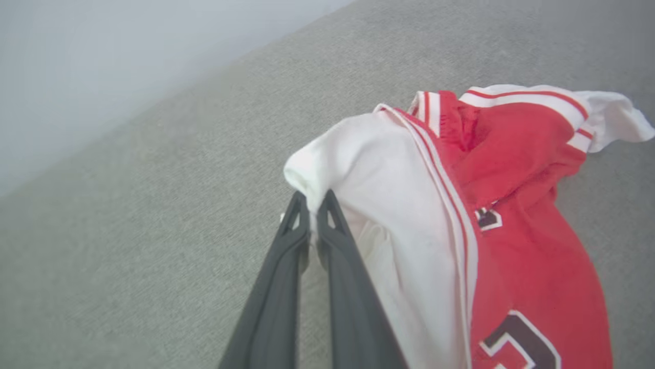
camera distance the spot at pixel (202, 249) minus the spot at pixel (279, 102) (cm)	-6.9
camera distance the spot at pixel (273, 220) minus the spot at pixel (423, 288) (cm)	10.2
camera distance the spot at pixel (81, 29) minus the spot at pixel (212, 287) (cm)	14.9
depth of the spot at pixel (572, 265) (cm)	14.4
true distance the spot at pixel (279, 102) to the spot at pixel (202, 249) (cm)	16.4
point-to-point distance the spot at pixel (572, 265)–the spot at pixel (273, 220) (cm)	20.4
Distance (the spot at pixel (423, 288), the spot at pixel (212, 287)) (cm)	15.6
